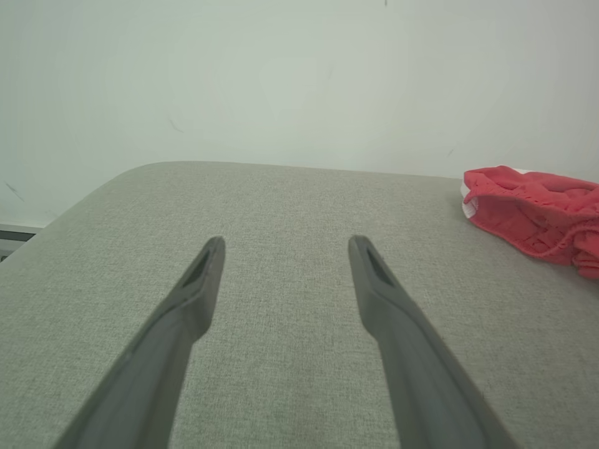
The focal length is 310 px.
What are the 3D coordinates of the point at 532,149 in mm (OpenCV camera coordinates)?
(476, -154, 637)

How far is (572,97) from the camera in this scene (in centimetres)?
58.7

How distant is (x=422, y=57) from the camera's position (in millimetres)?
565

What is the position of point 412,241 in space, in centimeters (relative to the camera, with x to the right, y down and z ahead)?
(11.3, 1.8, 31.0)

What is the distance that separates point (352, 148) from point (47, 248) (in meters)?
0.544

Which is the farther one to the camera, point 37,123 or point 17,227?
point 17,227

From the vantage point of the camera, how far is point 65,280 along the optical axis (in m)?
0.253

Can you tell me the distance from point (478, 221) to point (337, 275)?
183mm

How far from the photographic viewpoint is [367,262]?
0.327 feet

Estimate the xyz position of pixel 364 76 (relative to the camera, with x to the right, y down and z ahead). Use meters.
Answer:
(0.120, -0.277, 0.583)

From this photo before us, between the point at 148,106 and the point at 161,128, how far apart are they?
0.161 ft

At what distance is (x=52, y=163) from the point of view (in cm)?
68.9

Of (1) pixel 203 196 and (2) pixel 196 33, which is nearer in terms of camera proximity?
(1) pixel 203 196

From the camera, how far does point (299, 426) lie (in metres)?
0.172

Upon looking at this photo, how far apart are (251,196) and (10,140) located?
70.6 centimetres

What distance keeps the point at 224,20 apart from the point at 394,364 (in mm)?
641

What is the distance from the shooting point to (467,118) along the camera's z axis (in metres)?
0.614

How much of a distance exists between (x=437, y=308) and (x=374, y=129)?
0.465 metres

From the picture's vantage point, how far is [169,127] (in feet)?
2.095

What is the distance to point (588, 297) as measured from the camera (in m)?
0.260

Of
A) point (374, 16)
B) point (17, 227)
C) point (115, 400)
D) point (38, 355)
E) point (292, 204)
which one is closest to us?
point (115, 400)

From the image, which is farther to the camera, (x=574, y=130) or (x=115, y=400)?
(x=574, y=130)

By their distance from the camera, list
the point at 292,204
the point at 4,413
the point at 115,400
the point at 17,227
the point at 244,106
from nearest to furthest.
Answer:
the point at 115,400, the point at 4,413, the point at 292,204, the point at 244,106, the point at 17,227
